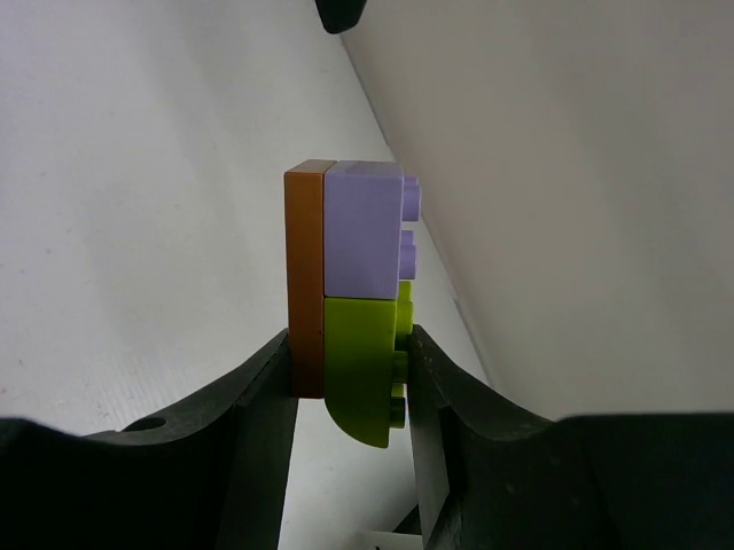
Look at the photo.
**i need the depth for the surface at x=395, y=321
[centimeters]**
12.2 centimeters

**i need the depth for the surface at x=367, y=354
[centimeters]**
12.5 centimeters

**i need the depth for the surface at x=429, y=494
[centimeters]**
9.0 centimeters

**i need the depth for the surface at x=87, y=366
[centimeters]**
29.7 centimeters

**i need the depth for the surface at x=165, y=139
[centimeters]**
39.3 centimeters

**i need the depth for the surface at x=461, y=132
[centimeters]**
59.5 centimeters

